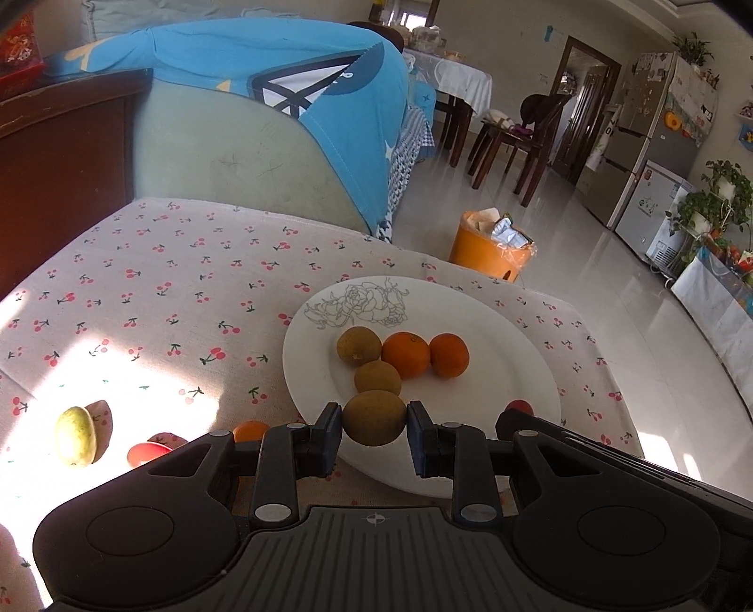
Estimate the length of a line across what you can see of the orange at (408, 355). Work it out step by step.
Real size ≈ 3.3 cm
Edge pixels: (389, 336), (424, 371)
Size in the image = √((424 - 389)² + (371 - 336)²) = 49 px
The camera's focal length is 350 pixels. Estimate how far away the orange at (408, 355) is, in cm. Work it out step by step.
Depth = focal length · real size / size in the image = 350 · 3.3 / 49 = 23.6 cm
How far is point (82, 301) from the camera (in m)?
0.213
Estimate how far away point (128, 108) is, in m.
0.275
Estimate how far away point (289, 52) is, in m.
0.257
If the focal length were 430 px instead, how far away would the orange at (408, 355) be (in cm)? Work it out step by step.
Depth = focal length · real size / size in the image = 430 · 3.3 / 49 = 29.0 cm
